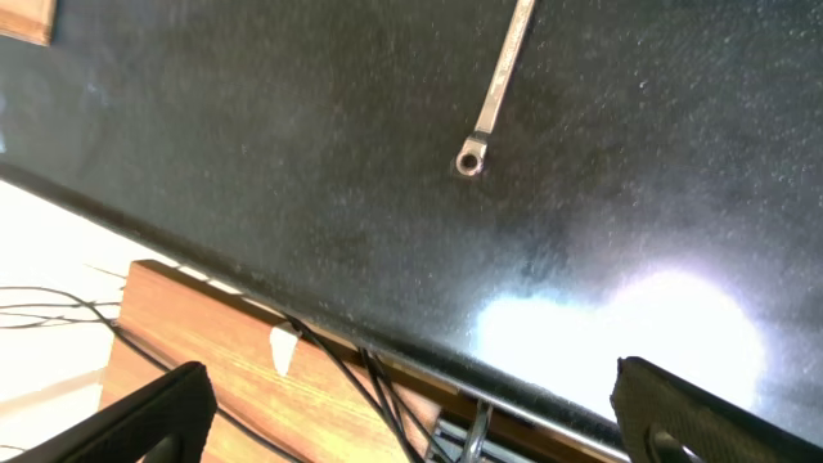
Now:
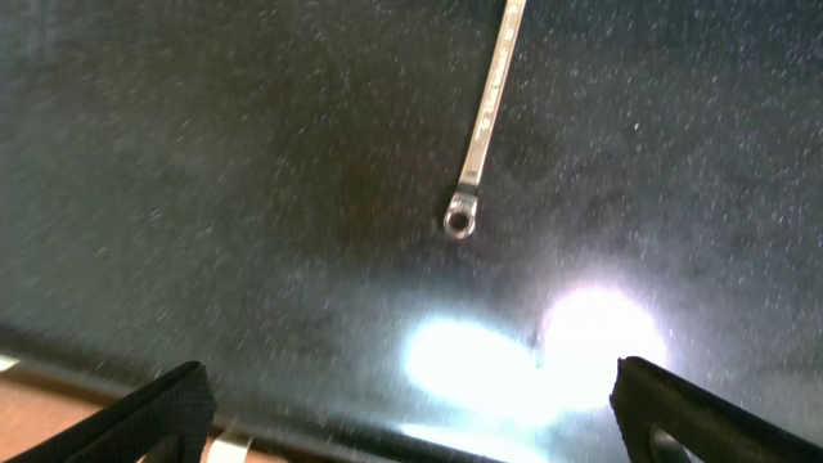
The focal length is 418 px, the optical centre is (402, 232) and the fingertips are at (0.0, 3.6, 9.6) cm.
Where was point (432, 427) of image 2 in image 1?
[436, 332]
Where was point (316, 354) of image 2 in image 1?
[351, 265]
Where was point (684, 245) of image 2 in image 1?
[677, 196]
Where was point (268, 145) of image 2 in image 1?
[328, 96]
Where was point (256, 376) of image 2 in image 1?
[306, 277]
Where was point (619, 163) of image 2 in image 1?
[621, 119]
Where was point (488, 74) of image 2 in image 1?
[506, 37]
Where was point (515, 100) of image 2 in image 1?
[530, 60]
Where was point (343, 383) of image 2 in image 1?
[370, 290]
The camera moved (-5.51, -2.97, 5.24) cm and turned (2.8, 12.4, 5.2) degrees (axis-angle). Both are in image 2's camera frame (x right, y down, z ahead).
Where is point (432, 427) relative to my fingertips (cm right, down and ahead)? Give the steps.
Same point in image 1: (436, 332)
Lens distortion: small
Corrected for the turn = (436, 332) rotated by (-2.8, -12.4, -5.2) degrees = (355, 355)
Parallax in x = 355 − 432 = -77 px
Pixels from centre = 355 − 402 = -47 px
Depth = (focal length × move right − pixels from centre × move ahead) ÷ parallax = (418 × (-5.51) − (-47) × 5.24) ÷ (-77) = (-2303.18 − (-246.28)) ÷ (-77) = -2056.9 ÷ (-77) = 26.7 cm
Right of the camera = (x − centre x) × depth ÷ focal length = (432 − 402) × 26.7 ÷ 418 = 1.9 cm
Down from the camera = (y − centre y) × depth ÷ focal length = (427 − 232) × 26.7 ÷ 418 = 12.5 cm
Offset = (right, down, depth) − fingertips = (1.9, 12.5, 26.7) − (0.0, 3.6, 9.6) = (1.9, 8.9, 17.1) cm
Is that point where the fingertips would close? no
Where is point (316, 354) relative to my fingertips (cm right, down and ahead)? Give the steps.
Same point in image 1: (351, 265)
Lens distortion: small
Corrected for the turn = (351, 265) rotated by (-2.8, -12.4, -5.2) degrees = (259, 297)
Parallax in x = 259 − 316 = -57 px
Pixels from centre = 259 − 402 = -143 px
Depth = (focal length × move right − pixels from centre × move ahead) ÷ parallax = (418 × (-5.51) − (-143) × 5.24) ÷ (-57) = (-2303.18 − (-749.32)) ÷ (-57) = -1553.86 ÷ (-57) = 27.3 cm
Right of the camera = (x − centre x) × depth ÷ focal length = (316 − 402) × 27.3 ÷ 418 = -5.6 cm
Down from the camera = (y − centre y) × depth ÷ focal length = (354 − 232) × 27.3 ÷ 418 = 8.0 cm
Offset = (right, down, depth) − fingertips = (-5.6, 8.0, 27.3) − (0.0, 3.6, 9.6) = (-5.6, 4.4, 17.7) cm
Is that point where the fingertips would close? no
